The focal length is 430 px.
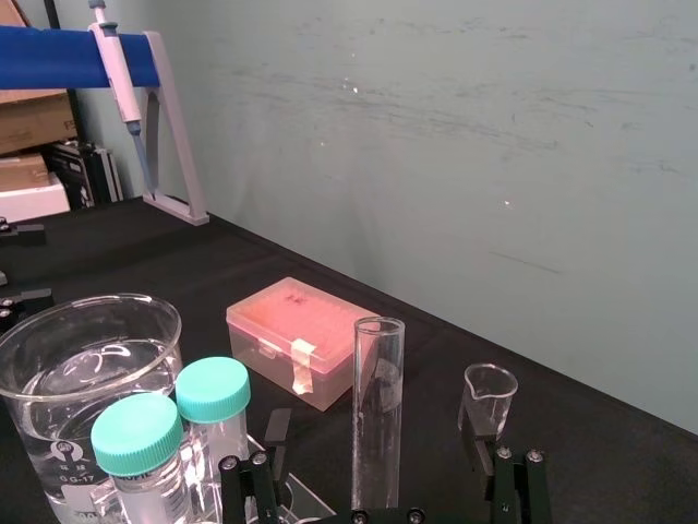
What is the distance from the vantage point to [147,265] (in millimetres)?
560

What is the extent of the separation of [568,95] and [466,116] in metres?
0.15

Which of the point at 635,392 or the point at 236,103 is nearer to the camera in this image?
the point at 635,392

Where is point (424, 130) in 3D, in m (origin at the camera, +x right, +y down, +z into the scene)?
(0.121, -0.236, 0.730)

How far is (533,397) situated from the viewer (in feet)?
1.24

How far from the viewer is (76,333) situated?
0.847 ft

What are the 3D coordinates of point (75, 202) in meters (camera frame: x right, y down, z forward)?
(-1.046, -0.250, 1.604)

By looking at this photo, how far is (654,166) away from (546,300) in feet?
0.81

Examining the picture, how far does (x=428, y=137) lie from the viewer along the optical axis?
0.73 metres

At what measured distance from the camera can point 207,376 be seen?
0.21 meters

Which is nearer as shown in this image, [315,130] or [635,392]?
[635,392]

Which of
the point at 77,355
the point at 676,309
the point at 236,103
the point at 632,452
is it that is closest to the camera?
the point at 77,355

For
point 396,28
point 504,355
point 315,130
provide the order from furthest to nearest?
point 315,130 → point 396,28 → point 504,355

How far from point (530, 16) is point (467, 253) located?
1.200 ft

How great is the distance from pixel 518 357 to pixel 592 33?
16.56 inches

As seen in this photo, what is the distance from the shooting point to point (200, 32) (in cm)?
102.8

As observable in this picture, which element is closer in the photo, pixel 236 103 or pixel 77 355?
pixel 77 355

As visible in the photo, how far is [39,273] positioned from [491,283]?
66.9 cm

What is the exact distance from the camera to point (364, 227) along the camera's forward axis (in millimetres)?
899

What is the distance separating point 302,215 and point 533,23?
0.61 meters

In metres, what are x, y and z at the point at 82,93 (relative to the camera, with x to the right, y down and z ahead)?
(-1.018, -0.659, 1.597)

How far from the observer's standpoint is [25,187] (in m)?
1.46

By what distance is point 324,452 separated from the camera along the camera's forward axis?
12.60 inches
